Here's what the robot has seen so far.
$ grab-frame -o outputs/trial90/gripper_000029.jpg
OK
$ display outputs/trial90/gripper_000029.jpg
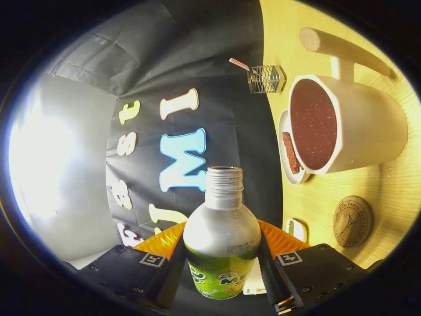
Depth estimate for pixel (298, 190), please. About 12.4 in
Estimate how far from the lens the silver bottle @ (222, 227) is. About 3.4 in
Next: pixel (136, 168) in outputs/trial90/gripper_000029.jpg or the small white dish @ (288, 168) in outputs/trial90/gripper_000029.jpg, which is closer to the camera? The small white dish @ (288, 168) in outputs/trial90/gripper_000029.jpg
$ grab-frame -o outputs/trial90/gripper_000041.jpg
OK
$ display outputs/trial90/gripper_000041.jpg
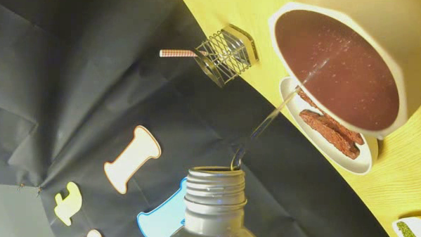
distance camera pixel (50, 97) About 30.9 in
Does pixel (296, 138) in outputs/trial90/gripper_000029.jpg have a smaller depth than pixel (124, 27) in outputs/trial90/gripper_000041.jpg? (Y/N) Y
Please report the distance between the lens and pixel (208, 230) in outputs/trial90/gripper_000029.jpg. About 3.4 in
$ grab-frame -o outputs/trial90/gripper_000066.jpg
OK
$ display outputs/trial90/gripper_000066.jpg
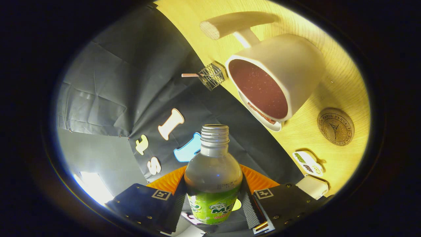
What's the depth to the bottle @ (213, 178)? About 3.4 in
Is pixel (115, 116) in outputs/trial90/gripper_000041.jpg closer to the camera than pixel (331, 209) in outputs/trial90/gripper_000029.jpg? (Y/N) N
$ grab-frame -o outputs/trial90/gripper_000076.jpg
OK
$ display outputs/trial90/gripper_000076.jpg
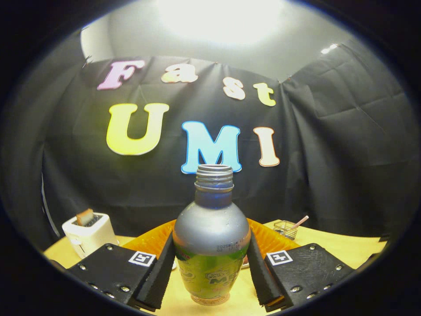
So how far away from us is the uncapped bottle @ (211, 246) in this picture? About 3.1 in
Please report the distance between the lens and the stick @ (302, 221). About 15.1 in
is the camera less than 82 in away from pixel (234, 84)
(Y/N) Y
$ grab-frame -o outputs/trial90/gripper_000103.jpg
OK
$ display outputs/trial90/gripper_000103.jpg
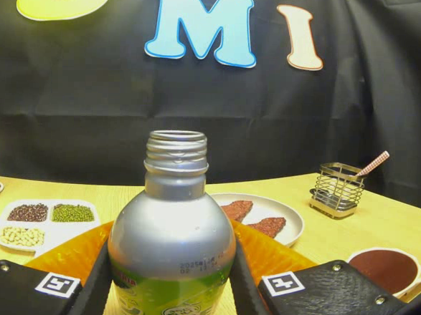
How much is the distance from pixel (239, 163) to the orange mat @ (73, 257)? About 23.0 in
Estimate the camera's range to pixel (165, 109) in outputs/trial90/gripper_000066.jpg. About 35.0 in
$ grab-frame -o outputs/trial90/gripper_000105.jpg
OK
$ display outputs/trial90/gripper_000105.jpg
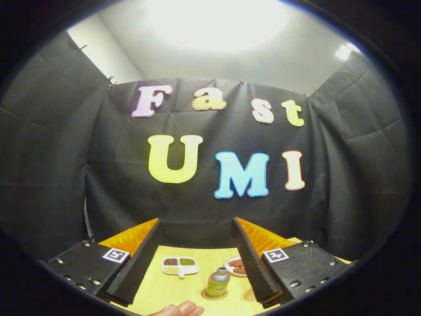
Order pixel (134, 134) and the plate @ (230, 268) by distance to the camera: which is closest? The plate @ (230, 268)
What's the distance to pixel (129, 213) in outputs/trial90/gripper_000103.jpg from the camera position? About 4.0 in
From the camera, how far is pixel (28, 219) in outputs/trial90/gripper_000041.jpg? About 38.5 in
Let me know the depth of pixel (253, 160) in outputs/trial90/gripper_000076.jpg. About 31.6 in
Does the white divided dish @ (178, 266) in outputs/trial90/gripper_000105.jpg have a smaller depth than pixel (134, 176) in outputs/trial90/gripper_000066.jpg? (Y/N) Y
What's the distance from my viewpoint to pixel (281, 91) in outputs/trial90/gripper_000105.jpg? About 41.2 in
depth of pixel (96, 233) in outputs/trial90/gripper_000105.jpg About 23.3 in
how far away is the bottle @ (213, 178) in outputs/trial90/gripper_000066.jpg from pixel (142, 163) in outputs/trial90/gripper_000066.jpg About 48.9 in
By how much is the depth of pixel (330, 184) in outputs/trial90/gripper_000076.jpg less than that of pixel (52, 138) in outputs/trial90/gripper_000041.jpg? 10.3 in
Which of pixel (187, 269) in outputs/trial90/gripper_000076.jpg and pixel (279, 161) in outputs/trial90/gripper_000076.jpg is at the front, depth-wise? Pixel (187, 269) in outputs/trial90/gripper_000076.jpg
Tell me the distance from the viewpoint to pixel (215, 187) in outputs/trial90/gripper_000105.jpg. About 29.7 in
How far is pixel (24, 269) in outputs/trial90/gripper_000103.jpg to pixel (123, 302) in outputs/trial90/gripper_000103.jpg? About 2.6 in
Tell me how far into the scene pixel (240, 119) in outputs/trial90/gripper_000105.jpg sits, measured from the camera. About 35.0 in
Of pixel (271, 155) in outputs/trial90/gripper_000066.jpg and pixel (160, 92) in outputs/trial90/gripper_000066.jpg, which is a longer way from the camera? Pixel (160, 92) in outputs/trial90/gripper_000066.jpg
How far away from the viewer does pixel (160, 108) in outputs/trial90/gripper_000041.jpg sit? About 33.7 in
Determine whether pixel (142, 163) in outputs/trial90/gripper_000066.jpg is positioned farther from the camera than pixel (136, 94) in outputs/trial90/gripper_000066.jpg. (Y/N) Y
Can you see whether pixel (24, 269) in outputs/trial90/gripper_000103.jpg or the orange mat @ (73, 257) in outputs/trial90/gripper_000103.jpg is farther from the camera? The orange mat @ (73, 257) in outputs/trial90/gripper_000103.jpg
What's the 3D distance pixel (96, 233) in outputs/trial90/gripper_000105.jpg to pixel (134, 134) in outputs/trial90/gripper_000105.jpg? About 32.3 in
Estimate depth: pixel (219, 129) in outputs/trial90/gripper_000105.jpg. About 33.4 in
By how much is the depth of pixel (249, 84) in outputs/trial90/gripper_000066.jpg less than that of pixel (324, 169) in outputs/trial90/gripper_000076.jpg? 24.0 in
